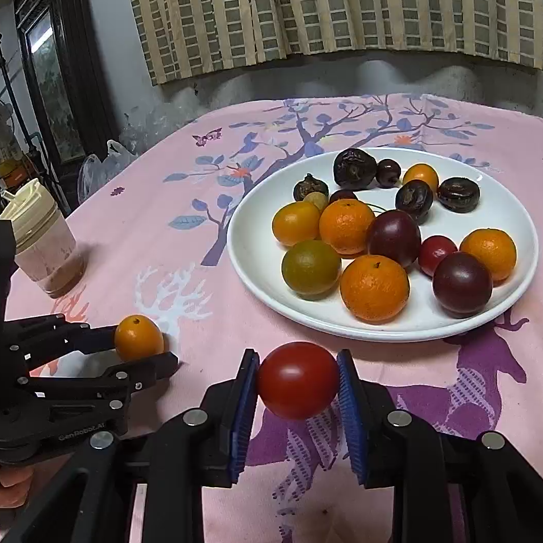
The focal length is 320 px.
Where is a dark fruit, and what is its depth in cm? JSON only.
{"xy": [394, 236], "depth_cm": 20.2}
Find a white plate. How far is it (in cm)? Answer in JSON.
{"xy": [255, 250], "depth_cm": 25.5}
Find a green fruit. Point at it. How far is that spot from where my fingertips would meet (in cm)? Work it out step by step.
Where the fingertips would meet: pixel (301, 366), depth ≈ 12.9 cm
Green fruit: pixel (312, 266), depth ≈ 20.4 cm
Ahead = object depth − fingertip depth = 20.4 − 12.9 = 7.5 cm
Right of the fingertips ≈ 0.8 cm
Down from the fingertips ≈ -4.5 cm
Total distance = √(ahead² + right² + down²) = √(7.5² + 0.8² + (-4.5)²) = 8.8 cm
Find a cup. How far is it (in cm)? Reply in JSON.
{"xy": [46, 255], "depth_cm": 25.7}
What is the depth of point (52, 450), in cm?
9.8
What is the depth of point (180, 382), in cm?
19.7
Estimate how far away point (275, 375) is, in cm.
10.7
